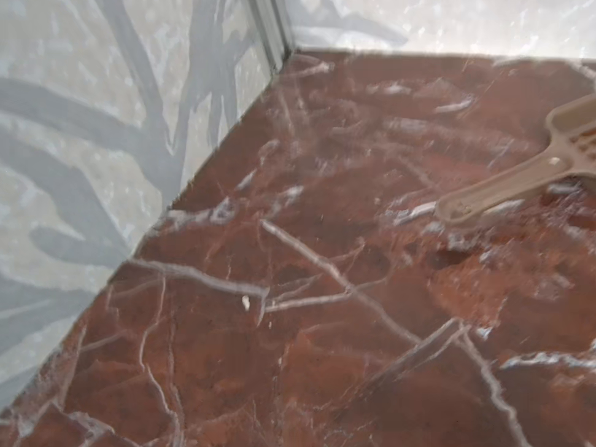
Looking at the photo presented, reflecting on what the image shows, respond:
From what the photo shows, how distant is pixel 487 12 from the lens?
36.9cm

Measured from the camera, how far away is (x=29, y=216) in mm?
316

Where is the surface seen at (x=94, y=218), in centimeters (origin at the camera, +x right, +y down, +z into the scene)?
(-14.3, -0.2, 35.2)

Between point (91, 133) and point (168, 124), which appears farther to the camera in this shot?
point (168, 124)

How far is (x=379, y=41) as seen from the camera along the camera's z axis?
0.44m

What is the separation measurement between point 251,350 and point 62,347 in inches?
4.45

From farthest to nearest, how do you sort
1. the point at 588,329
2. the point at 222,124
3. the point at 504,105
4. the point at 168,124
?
the point at 222,124
the point at 168,124
the point at 504,105
the point at 588,329

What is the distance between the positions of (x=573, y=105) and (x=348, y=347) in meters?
0.23

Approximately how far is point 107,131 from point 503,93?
31.4 cm

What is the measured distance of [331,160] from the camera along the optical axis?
1.068 feet

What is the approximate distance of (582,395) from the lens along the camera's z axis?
162 millimetres

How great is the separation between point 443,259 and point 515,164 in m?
0.10

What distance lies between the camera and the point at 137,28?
1.217 feet

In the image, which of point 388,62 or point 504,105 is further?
point 388,62

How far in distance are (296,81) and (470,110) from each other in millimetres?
176

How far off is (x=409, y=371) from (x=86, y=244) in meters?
0.26

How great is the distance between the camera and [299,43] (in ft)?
1.60

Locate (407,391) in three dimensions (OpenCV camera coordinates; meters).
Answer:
(0.054, 0.077, 0.191)

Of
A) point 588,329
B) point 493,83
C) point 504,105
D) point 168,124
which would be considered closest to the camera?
point 588,329

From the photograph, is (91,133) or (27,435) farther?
(91,133)

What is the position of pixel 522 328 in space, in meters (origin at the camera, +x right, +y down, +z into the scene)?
(0.116, 0.051, 0.192)

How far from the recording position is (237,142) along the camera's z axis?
37.5 centimetres

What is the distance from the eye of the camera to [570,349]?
177 millimetres
